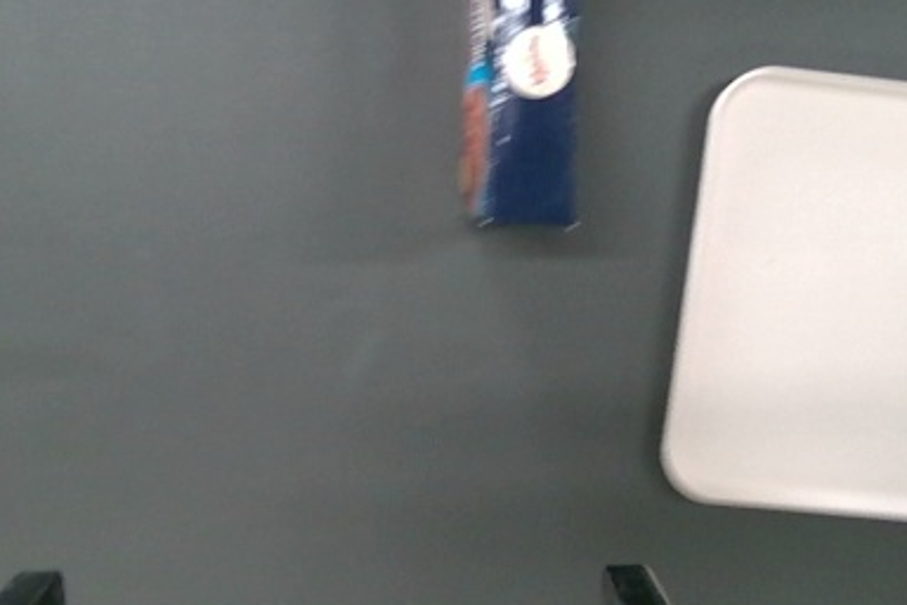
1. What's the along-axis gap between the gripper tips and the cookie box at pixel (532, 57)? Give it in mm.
325
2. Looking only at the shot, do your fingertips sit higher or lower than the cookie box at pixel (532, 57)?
lower
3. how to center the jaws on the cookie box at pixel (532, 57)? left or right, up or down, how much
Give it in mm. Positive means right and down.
[85, -110]
